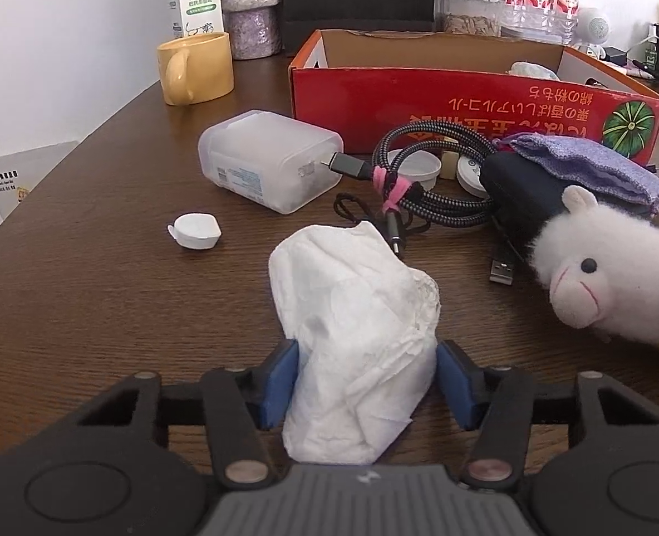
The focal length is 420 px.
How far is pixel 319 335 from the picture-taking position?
144 mm

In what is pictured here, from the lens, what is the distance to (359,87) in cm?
27.9

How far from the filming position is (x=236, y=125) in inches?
10.56

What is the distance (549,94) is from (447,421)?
25.6cm

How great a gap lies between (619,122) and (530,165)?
164 millimetres

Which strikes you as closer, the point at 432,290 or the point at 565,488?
the point at 565,488

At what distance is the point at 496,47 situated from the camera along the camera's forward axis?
1.430 feet

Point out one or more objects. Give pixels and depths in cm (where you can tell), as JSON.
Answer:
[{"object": "yellow mug", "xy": [195, 68], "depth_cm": 43.3}, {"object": "open red cardboard box", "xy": [456, 105], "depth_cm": 28.0}, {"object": "small white cap", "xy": [195, 233], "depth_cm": 22.7}, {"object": "purple pouch", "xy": [595, 166], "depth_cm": 17.6}, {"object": "white plastic container", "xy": [267, 166], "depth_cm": 23.7}, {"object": "braided cable coil", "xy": [428, 188]}]

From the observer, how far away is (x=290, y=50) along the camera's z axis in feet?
2.117

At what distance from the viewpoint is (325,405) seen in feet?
0.419

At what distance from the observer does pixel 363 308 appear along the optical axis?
0.490ft

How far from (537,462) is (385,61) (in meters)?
0.469

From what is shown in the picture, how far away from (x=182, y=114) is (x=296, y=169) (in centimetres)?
27.5

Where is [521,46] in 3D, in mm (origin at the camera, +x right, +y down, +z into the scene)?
(238, -279, 430)

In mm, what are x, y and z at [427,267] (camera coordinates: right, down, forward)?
(51, 0, 215)

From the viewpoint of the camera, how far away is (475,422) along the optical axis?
9.7cm

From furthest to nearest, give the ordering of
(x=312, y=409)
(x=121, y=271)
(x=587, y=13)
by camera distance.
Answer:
(x=587, y=13) → (x=121, y=271) → (x=312, y=409)

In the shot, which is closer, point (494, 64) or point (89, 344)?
point (89, 344)
